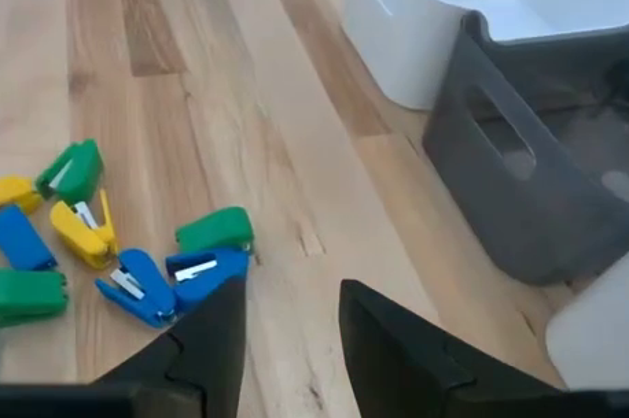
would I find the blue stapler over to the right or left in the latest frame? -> left
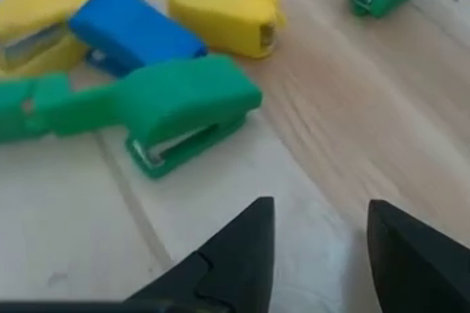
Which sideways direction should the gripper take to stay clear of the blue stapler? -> right
